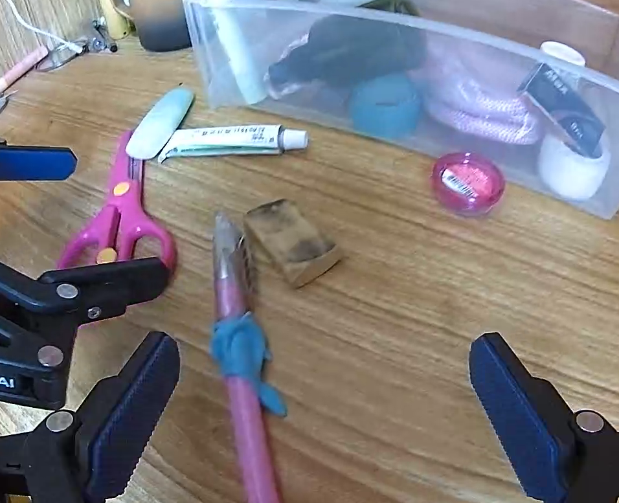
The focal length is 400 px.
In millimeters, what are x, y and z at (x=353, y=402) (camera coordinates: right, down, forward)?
(15, 51, 127)

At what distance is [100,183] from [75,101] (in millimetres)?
139

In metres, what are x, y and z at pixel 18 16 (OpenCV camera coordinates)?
(-0.344, -0.267, 0.313)

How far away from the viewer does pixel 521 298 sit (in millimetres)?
145

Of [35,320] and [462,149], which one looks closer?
[35,320]

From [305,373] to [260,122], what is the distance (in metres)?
0.155

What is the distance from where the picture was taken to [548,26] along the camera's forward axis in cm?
22.4

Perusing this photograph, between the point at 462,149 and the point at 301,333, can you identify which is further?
the point at 462,149

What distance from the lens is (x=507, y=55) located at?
13.5 cm

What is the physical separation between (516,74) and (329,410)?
150 mm

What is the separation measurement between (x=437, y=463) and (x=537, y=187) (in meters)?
0.142

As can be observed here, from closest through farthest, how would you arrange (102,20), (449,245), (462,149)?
(449,245) < (462,149) < (102,20)

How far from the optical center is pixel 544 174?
17.0 centimetres

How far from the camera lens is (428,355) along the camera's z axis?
0.135 m

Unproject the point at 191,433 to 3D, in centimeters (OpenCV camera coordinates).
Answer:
(-4.0, 6.2, 12.2)

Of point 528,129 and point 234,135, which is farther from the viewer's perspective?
point 234,135

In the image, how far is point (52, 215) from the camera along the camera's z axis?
195 millimetres

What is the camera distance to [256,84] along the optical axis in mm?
218

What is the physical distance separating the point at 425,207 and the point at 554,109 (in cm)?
7.6

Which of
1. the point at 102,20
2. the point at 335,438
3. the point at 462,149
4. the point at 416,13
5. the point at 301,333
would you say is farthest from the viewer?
the point at 102,20

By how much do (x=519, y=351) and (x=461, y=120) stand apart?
0.355 ft

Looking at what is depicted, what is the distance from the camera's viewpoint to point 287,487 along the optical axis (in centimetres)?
11.0

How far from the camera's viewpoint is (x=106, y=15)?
34.2 cm
